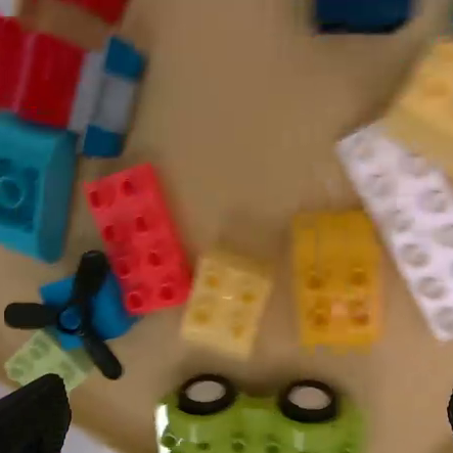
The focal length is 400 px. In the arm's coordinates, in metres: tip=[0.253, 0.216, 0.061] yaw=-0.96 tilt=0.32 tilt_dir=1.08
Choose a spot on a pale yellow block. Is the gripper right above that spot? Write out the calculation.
Pale yellow block: pixel (227, 303)
Going straight down, the gripper lands at: (289, 291)
Offset right in the image ~ -0.024 m
Offset up in the image ~ 0.000 m
Image right, in the arm's axes = (cos(yaw), sin(yaw)) = (cos(-0.96), sin(-0.96)) = (0.574, -0.819)
Image up, in the arm's axes = (-sin(yaw), cos(yaw)) = (0.819, 0.574)
Move = offset right * image right + offset up * image up = -0.024 * (0.574, -0.819) + 0.000 * (0.819, 0.574) = (-0.014, 0.020) m
Target = tip + move = (0.253, 0.216) + (-0.014, 0.020) = (0.239, 0.236) m
Distance to move = sqrt((-0.014)**2 + 0.020**2) = 0.024 m
Lined up (within 0.02 m)? 0.024 >= 0.02, so no
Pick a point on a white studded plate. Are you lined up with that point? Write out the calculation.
White studded plate: pixel (424, 230)
Going straight down, the gripper lands at: (289, 291)
Offset right in the image ~ 0.055 m
Offset up in the image ~ 0.030 m
Image right, in the arm's axes = (cos(yaw), sin(yaw)) = (cos(-0.96), sin(-0.96)) = (0.574, -0.819)
Image up, in the arm's axes = (-sin(yaw), cos(yaw)) = (0.819, 0.574)
Move = offset right * image right + offset up * image up = 0.055 * (0.574, -0.819) + 0.030 * (0.819, 0.574) = (0.056, -0.028) m
Target = tip + move = (0.253, 0.216) + (0.056, -0.028) = (0.309, 0.188) m
Distance to move = sqrt(0.056**2 + (-0.028)**2) = 0.063 m
Lined up (within 0.02 m)? 0.063 >= 0.02, so no
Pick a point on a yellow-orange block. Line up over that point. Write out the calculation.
Yellow-orange block: pixel (337, 279)
Going straight down, the gripper lands at: (289, 291)
Offset right in the image ~ 0.020 m
Offset up in the image ~ 0.011 m
Image right, in the arm's axes = (cos(yaw), sin(yaw)) = (cos(-0.96), sin(-0.96)) = (0.574, -0.819)
Image up, in the arm's axes = (-sin(yaw), cos(yaw)) = (0.819, 0.574)
Move = offset right * image right + offset up * image up = 0.020 * (0.574, -0.819) + 0.011 * (0.819, 0.574) = (0.020, -0.010) m
Target = tip + move = (0.253, 0.216) + (0.020, -0.010) = (0.273, 0.206) m
Distance to move = sqrt(0.020**2 + (-0.010)**2) = 0.022 m
Already lined up (within 0.02 m)? 0.022 >= 0.02, so no
